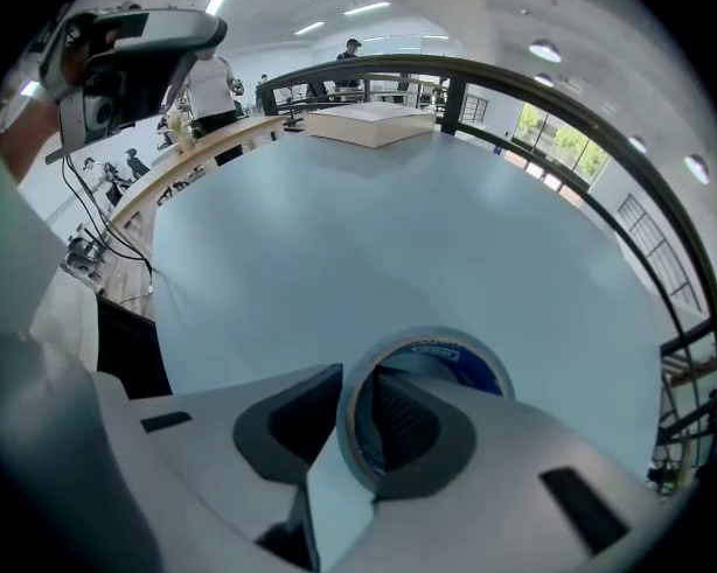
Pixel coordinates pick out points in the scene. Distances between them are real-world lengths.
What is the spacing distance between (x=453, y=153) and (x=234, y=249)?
481 mm

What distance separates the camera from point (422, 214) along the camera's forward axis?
206 mm

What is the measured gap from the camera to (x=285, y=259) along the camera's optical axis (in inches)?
6.93

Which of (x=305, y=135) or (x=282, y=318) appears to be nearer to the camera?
(x=282, y=318)

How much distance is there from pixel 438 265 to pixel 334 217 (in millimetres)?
131

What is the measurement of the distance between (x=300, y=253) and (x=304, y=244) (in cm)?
1.3

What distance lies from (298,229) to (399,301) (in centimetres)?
14.3

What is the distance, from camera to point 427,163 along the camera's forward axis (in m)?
0.283

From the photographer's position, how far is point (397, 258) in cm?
17.2

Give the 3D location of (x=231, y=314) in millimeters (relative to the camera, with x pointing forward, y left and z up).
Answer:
(148, 121, -27)

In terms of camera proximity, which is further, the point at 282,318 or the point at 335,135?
the point at 335,135

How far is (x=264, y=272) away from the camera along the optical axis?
0.169 m

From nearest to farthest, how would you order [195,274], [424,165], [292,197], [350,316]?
[350,316], [195,274], [292,197], [424,165]

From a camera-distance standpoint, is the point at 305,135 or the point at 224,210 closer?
the point at 224,210

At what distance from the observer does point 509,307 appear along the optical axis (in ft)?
0.465

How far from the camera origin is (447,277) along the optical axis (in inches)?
6.31

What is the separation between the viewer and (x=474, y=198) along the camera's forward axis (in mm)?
228

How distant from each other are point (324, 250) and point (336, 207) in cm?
7.5

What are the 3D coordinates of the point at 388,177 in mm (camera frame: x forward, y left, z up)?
(252, -47, 173)

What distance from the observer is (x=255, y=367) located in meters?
0.125

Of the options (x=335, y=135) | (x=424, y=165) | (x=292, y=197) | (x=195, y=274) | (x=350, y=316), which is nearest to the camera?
(x=350, y=316)

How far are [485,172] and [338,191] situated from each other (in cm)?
31.8

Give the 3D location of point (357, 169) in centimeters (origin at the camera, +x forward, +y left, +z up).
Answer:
(26.8, 0.1, 19.9)
